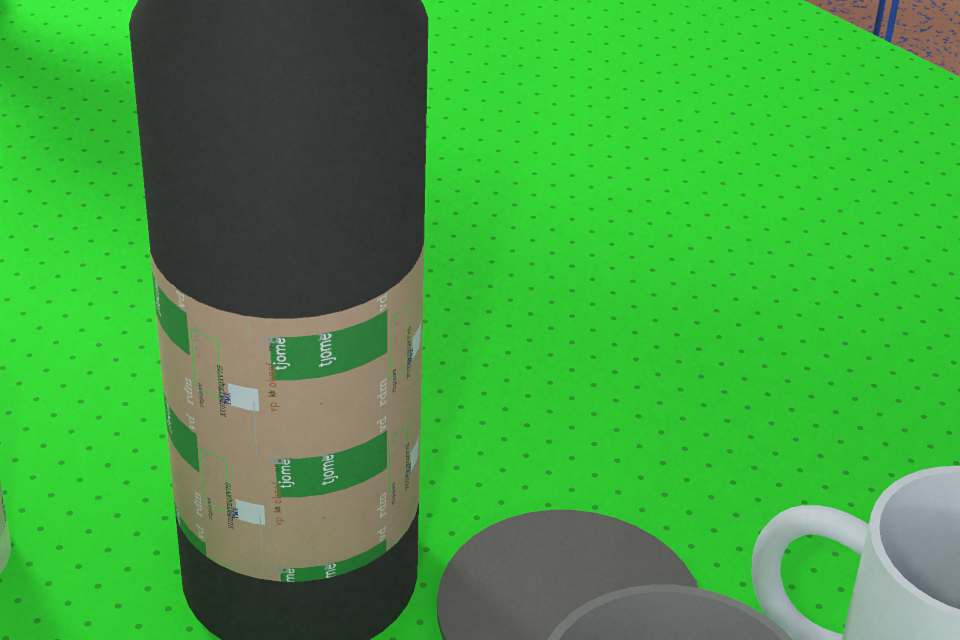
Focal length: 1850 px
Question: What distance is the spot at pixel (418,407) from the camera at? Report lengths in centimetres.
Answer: ~62.9 centimeters

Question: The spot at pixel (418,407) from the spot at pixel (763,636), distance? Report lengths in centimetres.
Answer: ~14.7 centimeters

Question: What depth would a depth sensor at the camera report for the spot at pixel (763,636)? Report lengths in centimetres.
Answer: ~54.9 centimeters

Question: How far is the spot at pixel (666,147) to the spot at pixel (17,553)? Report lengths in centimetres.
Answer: ~39.3 centimeters

